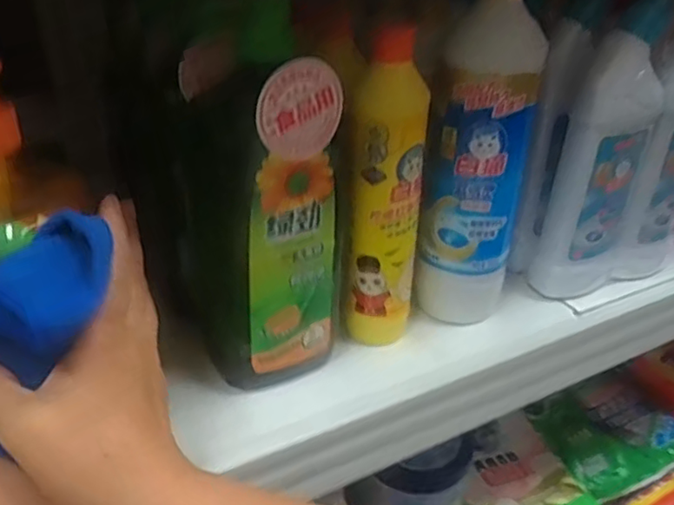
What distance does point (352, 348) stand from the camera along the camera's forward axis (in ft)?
1.605

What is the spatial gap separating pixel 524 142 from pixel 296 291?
0.668 feet

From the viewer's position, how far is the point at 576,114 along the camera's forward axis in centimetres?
49.3

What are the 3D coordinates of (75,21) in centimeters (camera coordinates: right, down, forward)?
(-30.8, -27.2, 74.2)

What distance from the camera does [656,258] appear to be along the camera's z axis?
1.932ft

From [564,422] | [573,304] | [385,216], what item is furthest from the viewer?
[564,422]

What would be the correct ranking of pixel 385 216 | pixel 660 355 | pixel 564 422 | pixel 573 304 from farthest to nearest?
pixel 660 355 → pixel 564 422 → pixel 573 304 → pixel 385 216

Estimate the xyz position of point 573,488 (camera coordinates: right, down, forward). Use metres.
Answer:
(0.296, 0.295, 0.788)

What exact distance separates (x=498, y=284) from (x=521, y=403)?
0.124 m

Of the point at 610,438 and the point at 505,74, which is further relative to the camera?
the point at 610,438

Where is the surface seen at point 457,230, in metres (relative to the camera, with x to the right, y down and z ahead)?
(0.091, -0.017, 0.479)

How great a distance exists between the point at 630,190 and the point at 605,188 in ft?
0.124

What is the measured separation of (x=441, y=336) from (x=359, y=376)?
8.1 centimetres

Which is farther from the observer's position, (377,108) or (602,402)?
(602,402)

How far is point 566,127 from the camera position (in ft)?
1.655

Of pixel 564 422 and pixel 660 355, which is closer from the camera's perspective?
pixel 564 422

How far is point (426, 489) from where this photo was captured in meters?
0.615

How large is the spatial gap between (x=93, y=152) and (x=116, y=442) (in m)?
0.570

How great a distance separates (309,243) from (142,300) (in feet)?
0.370

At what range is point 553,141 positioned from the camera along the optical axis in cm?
52.0

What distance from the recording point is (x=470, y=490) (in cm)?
76.1

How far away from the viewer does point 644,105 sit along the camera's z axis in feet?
1.641

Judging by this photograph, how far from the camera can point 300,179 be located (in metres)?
0.381
